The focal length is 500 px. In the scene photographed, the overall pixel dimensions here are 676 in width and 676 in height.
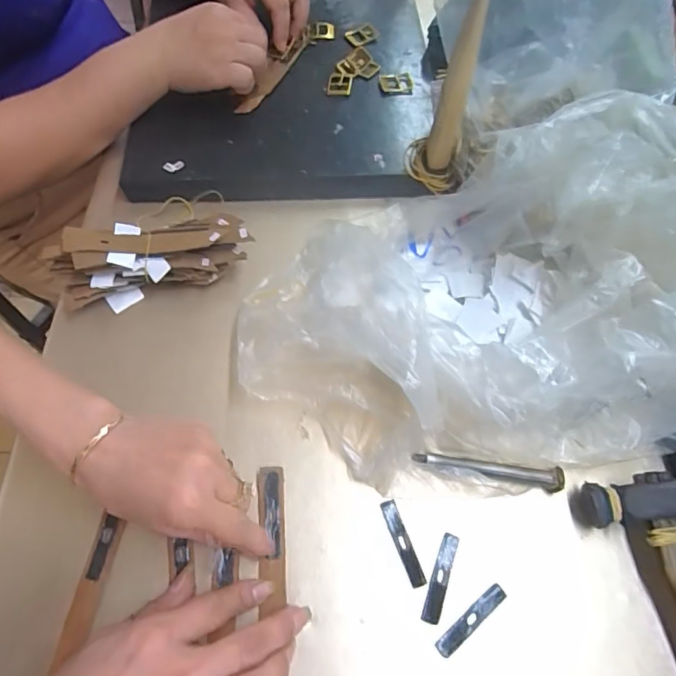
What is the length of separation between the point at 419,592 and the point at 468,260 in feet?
0.813

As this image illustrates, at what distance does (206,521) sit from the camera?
272 mm

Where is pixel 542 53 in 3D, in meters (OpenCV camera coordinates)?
(0.173, -0.244, 0.434)

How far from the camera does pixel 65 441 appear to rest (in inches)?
11.29

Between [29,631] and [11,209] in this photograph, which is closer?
[29,631]

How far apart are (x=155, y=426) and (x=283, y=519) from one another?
105 millimetres

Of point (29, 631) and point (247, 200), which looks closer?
point (29, 631)

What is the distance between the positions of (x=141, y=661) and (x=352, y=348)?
202mm

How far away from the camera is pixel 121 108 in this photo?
43.6cm

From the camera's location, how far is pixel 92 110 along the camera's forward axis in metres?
0.428

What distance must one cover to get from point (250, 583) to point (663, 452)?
0.275 meters

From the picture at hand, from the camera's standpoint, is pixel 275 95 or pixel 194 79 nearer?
pixel 194 79

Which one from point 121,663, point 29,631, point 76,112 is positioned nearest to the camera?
point 121,663

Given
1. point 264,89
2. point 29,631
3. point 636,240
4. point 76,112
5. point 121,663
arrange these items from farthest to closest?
1. point 264,89
2. point 76,112
3. point 636,240
4. point 29,631
5. point 121,663

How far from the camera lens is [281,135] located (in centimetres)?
45.7

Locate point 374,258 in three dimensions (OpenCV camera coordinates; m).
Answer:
(0.024, -0.056, 0.348)

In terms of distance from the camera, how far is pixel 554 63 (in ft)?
1.445

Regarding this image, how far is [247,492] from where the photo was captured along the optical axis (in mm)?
295

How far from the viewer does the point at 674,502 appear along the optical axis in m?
0.316

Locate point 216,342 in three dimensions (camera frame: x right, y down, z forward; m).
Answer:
(-0.096, 0.003, 0.382)

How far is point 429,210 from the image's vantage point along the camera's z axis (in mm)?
416

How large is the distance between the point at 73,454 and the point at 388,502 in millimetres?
202

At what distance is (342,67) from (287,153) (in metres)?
0.121
